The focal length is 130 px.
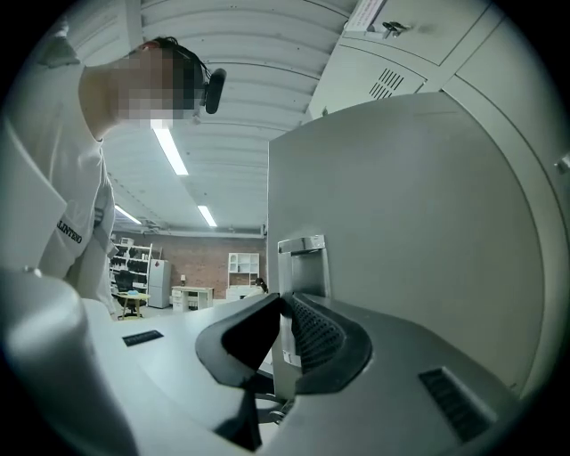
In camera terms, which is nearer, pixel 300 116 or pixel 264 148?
pixel 300 116

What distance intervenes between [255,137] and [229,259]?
383.1 cm

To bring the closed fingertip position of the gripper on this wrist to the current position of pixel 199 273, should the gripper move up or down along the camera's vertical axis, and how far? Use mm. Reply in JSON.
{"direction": "down", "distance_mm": 1550}

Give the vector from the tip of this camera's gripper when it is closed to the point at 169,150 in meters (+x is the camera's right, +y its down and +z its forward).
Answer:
(-1.386, -0.971, 1.100)

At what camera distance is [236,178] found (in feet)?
7.855

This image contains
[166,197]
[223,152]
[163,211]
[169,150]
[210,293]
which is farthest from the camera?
[210,293]

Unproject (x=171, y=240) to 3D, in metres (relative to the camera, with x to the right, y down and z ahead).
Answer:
(-4.125, 0.515, 4.052)

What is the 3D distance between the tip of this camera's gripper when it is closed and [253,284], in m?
4.675

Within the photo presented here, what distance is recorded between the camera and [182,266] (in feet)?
12.866

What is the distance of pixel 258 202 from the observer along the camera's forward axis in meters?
3.283

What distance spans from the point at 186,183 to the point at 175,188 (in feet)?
1.297

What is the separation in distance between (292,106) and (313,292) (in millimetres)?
1850

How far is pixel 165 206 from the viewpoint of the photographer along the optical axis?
2.938 metres

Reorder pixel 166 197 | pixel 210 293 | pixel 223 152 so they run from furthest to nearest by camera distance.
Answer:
1. pixel 210 293
2. pixel 166 197
3. pixel 223 152

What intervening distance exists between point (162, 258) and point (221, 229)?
2507 millimetres

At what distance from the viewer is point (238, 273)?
426.3 cm

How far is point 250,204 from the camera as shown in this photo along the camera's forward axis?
330.9cm

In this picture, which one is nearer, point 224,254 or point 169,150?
point 169,150

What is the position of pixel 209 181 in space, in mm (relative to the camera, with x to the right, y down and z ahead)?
(-1468, -891, 2369)

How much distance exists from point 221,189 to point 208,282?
3.242 metres

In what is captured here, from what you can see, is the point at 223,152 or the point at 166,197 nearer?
the point at 223,152

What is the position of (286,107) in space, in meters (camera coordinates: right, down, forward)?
(0.017, -1.391, 1.267)

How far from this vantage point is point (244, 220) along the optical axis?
13.814ft

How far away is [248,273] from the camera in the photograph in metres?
4.317

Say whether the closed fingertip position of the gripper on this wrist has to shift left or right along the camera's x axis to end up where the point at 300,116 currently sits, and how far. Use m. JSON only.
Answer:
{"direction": "right", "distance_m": 0.199}

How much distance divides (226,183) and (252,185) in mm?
517

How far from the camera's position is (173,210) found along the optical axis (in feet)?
10.492
